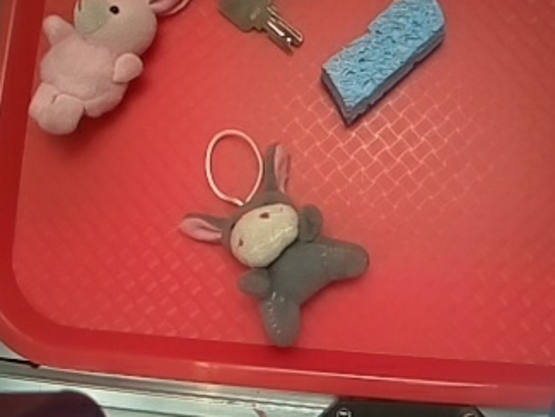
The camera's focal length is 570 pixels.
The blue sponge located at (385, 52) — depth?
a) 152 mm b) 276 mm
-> b) 276 mm
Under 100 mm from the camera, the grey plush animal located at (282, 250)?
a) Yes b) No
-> b) No
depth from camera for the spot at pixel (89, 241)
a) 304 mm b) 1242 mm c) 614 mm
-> a) 304 mm
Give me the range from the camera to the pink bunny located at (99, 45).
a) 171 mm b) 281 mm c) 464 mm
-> b) 281 mm
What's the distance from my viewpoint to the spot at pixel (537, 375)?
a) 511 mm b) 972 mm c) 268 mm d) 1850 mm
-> c) 268 mm
